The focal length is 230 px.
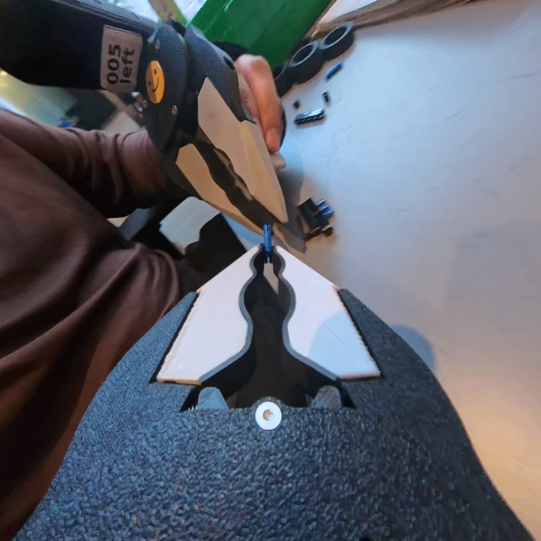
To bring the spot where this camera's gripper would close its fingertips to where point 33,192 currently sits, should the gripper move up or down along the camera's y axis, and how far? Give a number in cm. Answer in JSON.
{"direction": "up", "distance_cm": 6.6}

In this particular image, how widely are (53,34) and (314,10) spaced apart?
427 mm

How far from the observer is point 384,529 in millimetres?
37

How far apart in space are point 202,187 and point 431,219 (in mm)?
162

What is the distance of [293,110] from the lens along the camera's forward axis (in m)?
0.301

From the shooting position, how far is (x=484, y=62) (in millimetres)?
178

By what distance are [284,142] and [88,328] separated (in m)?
0.291

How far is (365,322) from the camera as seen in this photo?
81mm

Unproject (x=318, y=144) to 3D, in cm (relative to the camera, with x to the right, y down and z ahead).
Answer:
(5.2, -13.5, 24.4)

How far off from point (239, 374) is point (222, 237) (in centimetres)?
37.1

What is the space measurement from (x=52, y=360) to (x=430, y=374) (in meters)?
0.259

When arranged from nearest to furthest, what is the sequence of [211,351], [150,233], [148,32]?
[211,351] < [148,32] < [150,233]

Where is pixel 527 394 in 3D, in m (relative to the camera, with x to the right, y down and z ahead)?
(0.112, 0.054, 0.099)

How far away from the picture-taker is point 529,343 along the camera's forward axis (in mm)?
105

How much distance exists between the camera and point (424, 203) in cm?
15.7

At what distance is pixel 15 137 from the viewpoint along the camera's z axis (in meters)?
0.262

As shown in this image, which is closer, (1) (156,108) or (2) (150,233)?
(1) (156,108)

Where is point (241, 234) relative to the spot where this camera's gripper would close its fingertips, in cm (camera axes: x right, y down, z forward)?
(-3.2, -2.6, 9.7)

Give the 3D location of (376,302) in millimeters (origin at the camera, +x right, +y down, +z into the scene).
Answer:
(69, 21, 148)

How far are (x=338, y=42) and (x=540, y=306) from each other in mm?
351

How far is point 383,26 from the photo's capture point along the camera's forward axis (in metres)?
0.271

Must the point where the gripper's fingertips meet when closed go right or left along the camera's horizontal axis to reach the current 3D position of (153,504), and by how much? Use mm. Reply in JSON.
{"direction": "left", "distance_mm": 20}

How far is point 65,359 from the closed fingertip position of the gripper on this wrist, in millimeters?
201

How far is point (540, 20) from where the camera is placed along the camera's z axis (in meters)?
0.168

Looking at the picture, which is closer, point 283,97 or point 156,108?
point 156,108

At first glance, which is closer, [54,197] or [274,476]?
[274,476]

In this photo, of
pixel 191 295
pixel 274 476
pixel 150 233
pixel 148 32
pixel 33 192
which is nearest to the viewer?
pixel 274 476
